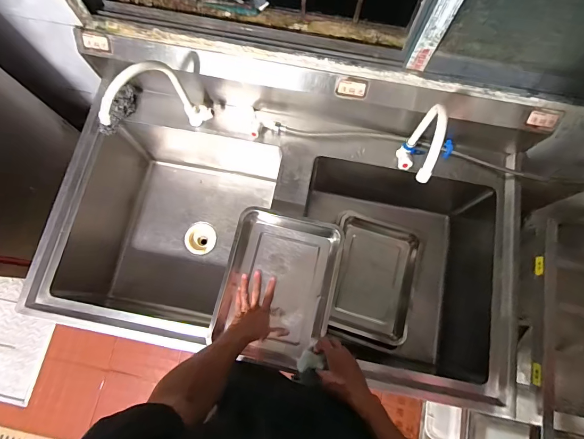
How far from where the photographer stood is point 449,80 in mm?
770

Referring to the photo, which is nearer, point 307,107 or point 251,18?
point 251,18

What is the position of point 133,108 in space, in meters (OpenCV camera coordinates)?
(-0.443, -0.310, 0.939)

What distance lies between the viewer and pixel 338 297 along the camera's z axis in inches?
41.06

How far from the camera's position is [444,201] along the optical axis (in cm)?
117.3

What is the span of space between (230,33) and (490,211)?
2.678ft

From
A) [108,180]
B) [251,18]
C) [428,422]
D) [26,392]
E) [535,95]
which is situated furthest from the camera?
[26,392]

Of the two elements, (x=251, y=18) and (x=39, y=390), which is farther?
(x=39, y=390)

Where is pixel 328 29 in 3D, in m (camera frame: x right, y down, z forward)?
(0.093, -0.477, 0.844)

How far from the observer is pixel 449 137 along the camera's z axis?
0.906 meters

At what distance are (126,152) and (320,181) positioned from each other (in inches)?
26.17

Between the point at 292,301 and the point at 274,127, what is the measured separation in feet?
1.535

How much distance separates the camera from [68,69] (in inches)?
39.63

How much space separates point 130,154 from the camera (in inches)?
43.22

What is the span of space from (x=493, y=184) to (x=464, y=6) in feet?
1.540

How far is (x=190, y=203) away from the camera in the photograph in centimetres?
116.8

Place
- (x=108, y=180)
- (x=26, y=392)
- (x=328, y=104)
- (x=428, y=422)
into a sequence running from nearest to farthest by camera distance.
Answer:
1. (x=328, y=104)
2. (x=108, y=180)
3. (x=428, y=422)
4. (x=26, y=392)

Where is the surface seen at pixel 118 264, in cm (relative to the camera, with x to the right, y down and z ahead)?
(-58.2, 15.1, 112.5)

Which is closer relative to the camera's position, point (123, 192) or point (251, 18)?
point (251, 18)

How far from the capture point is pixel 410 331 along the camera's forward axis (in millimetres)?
1007

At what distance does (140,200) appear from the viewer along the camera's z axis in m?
1.163

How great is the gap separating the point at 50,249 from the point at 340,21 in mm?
925

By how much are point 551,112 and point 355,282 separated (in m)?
0.682
